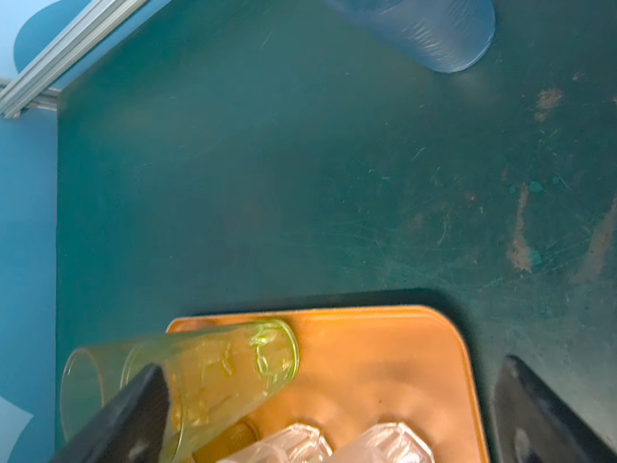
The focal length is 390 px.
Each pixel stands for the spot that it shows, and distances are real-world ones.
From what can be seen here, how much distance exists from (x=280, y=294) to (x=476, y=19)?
0.300 m

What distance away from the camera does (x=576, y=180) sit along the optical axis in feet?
0.839

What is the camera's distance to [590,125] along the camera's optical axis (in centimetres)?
24.7

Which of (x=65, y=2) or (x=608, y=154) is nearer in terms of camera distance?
(x=608, y=154)

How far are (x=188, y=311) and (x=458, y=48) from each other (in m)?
0.423

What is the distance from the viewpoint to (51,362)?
0.767 meters

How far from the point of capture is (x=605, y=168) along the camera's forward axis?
0.804ft

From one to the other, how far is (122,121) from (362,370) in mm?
520

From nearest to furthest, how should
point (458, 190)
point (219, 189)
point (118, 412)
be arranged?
point (118, 412) < point (458, 190) < point (219, 189)

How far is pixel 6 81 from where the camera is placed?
2.364 feet

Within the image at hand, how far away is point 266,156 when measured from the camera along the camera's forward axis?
42.9 cm

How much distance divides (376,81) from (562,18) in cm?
15.0

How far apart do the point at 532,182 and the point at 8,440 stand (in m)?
0.880

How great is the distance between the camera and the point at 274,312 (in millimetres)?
414

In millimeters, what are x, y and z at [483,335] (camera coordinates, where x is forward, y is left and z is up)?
(300, -130, -70)

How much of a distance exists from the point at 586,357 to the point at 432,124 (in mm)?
184

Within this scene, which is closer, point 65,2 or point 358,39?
point 358,39

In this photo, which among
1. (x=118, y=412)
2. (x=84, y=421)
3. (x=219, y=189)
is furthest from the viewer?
(x=219, y=189)

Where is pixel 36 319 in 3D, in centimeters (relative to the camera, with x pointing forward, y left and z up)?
(75.1, 48.8, -14.1)

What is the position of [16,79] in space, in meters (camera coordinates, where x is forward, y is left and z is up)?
(0.657, 0.506, 0.249)

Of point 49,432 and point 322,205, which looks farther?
point 49,432

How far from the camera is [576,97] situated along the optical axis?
0.251 metres

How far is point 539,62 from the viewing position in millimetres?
261
